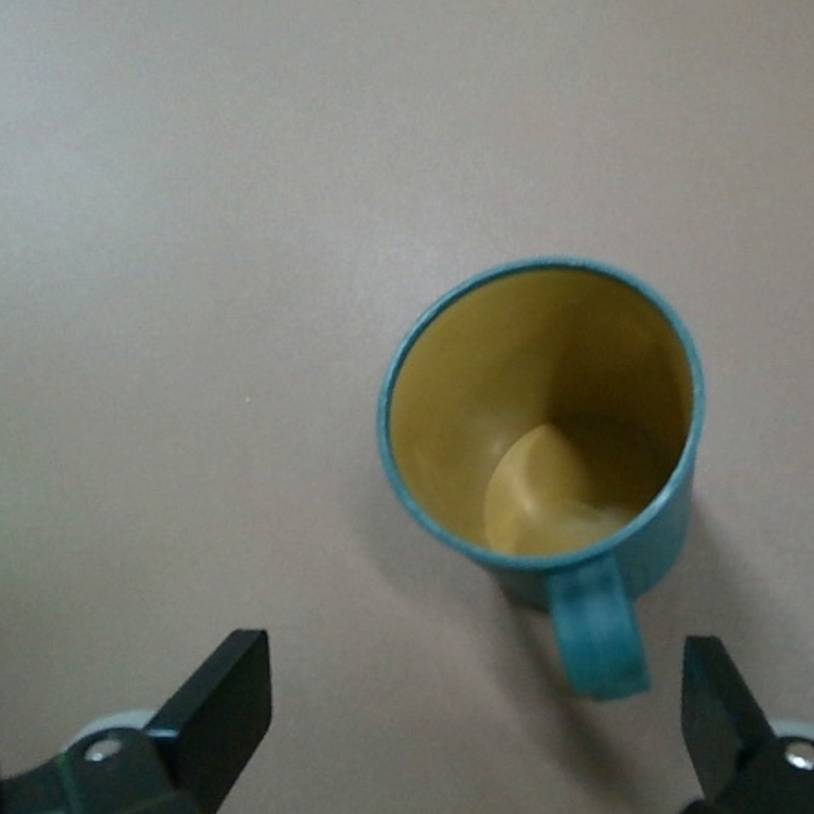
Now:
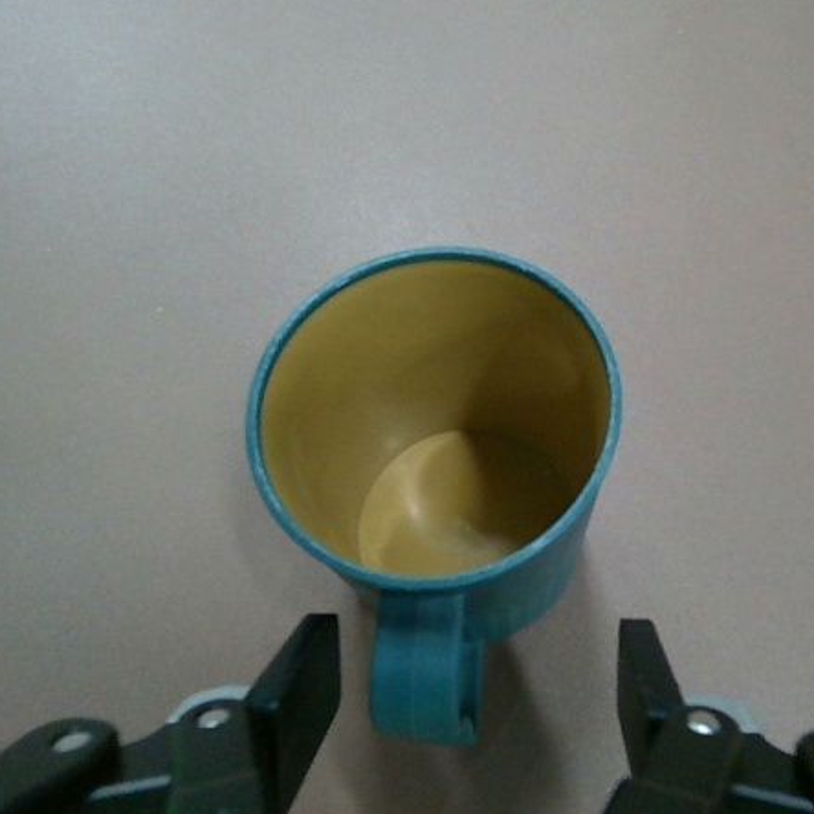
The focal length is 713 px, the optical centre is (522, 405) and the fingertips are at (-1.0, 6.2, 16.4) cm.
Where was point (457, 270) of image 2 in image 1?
[517, 282]
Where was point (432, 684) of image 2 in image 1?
[613, 638]
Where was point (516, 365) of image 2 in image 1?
[587, 352]
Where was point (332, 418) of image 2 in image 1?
[443, 441]
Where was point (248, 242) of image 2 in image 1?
[303, 316]
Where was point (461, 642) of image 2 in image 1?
[623, 597]
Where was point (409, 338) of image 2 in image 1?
[488, 353]
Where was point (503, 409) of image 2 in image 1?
[583, 394]
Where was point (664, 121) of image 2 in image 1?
[638, 84]
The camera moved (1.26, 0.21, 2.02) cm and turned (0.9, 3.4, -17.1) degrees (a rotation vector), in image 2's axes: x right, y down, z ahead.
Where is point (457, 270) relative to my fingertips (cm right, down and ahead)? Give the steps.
In image 1: (517, 282)
Lens distortion: small
Corrected for the turn = (517, 282) rotated by (-0.9, -3.4, 17.1) degrees = (510, 291)
Parallax in x = 510 - 457 = 53 px
Pixels from centre = 510 - 522 = -12 px
Depth = (focal length · move right - pixels from centre · move ahead) / parallax = (713 · 1.26 - (-12) · 2.02) / 53 = (898.38 - (-24.24)) / 53 = 922.62 / 53 = 17.4 cm
Right of the camera = (x - centre x) · depth / focal length = (457 - 522) · 17.4 / 713 = -1.6 cm
Down from the camera = (y - centre y) · depth / focal length = (270 - 405) · 17.4 / 713 = -3.3 cm
Offset = (right, down, depth) - fingertips = (-1.6, -3.3, 17.4) - (-1.0, 6.2, 16.4) = (-0.6, -9.5, 1.0) cm
If I closed now, would that point be between the fingertips? no
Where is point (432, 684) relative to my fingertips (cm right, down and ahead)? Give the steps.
In image 1: (613, 638)
Lens distortion: small
Corrected for the turn = (613, 638) rotated by (-0.9, -3.4, 17.1) degrees = (497, 660)
Parallax in x = 497 - 432 = 65 px
Pixels from centre = 497 - 522 = -25 px
Depth = (focal length · move right - pixels from centre · move ahead) / parallax = (713 · 1.26 - (-25) · 2.02) / 65 = (898.38 - (-50.5)) / 65 = 948.88 / 65 = 14.6 cm
Right of the camera = (x - centre x) · depth / focal length = (432 - 522) · 14.6 / 713 = -1.8 cm
Down from the camera = (y - centre y) · depth / focal length = (684 - 405) · 14.6 / 713 = 5.7 cm
Offset = (right, down, depth) - fingertips = (-1.8, 5.7, 14.6) - (-1.0, 6.2, 16.4) = (-0.8, -0.5, -1.8) cm
If I closed now, would that point be between the fingertips? yes
